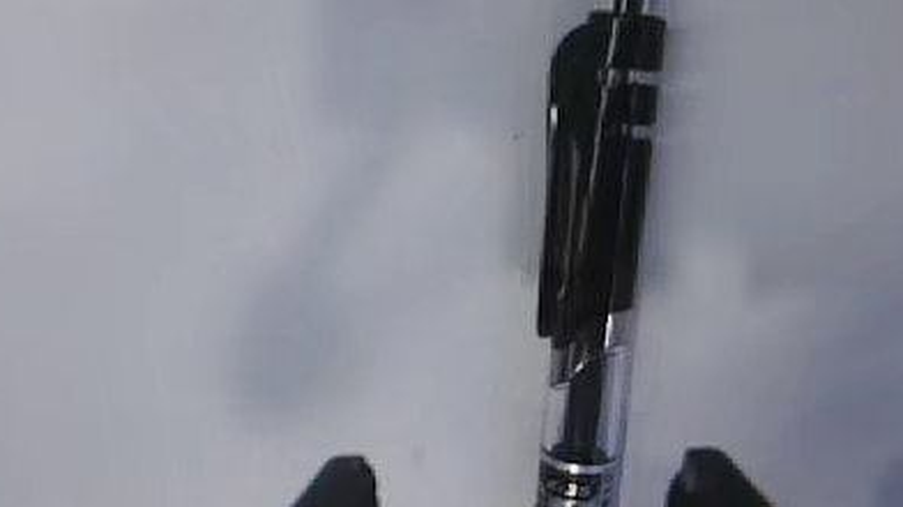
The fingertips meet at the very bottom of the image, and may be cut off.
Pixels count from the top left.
In the gripper's forward direction, the gap from the tips to the pen at pixel (590, 434) measures 42 mm.
The sideways correction needed to align the end effector with the pen at pixel (590, 434) is 12 mm right.
